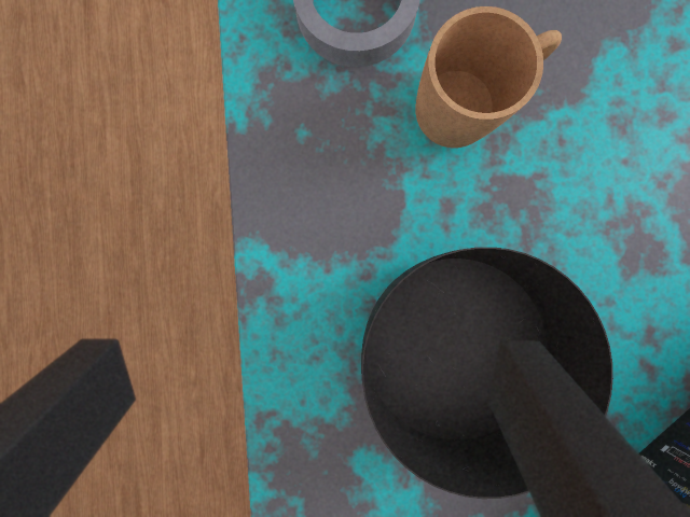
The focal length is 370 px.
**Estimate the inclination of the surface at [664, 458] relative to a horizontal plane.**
90°

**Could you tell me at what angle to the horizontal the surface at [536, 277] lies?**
86°

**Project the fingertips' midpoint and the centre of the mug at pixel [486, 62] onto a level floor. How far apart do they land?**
7.5 in

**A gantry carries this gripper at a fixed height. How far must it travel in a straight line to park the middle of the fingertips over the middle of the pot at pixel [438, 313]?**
4.3 in

